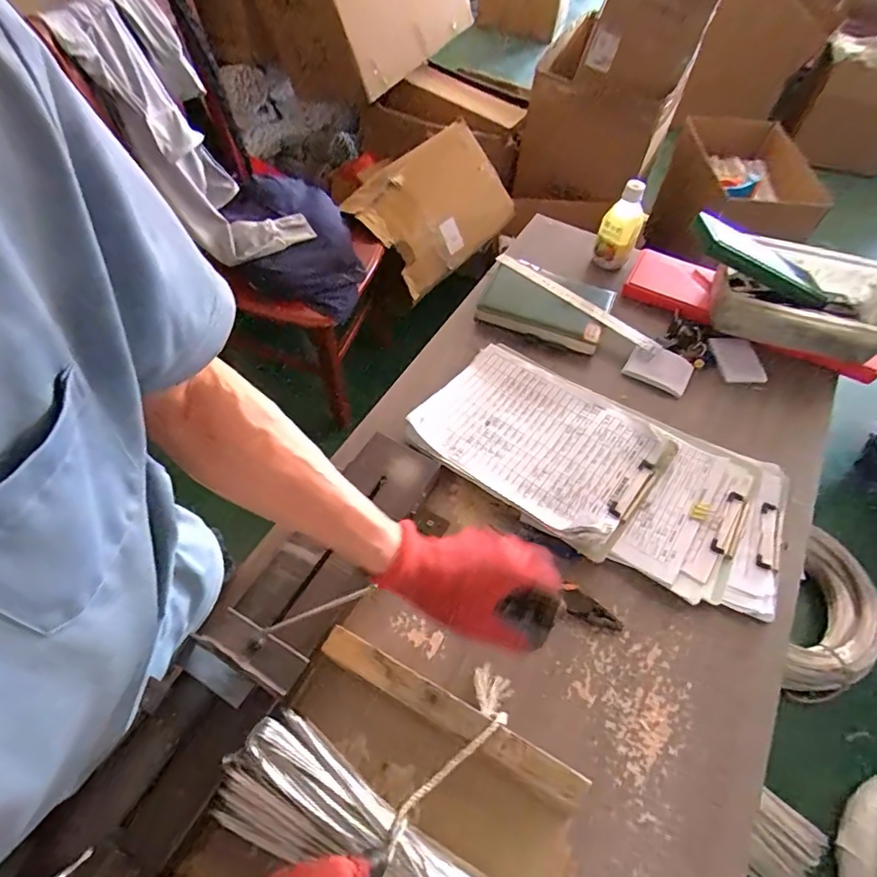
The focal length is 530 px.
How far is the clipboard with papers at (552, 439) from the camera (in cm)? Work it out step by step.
Endpoints: (438, 390), (636, 505)
Physical size ~ 31.5 cm
Size in the image = sqrt((636 - 438)**2 + (505 - 390)**2) = 229 px
Distance = focal length * physical size / size in the image = 530 * 31.5 / 229 = 72.9 cm
